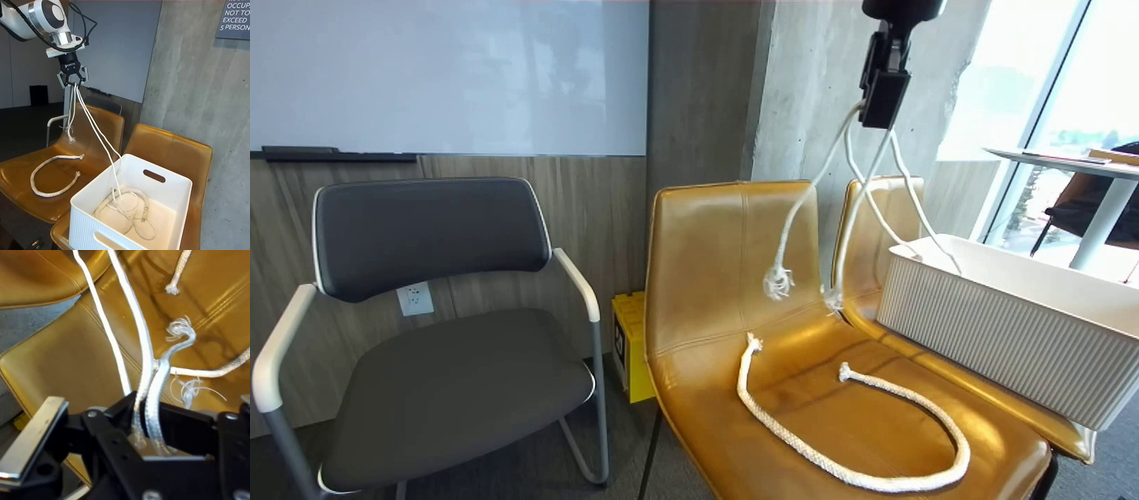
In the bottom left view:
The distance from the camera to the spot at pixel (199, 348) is 54 centimetres.
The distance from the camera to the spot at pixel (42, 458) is 10 centimetres.
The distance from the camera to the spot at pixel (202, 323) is 52 centimetres.
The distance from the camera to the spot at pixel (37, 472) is 9 centimetres.
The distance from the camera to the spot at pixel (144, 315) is 54 centimetres.
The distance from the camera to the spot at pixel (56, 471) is 9 centimetres.
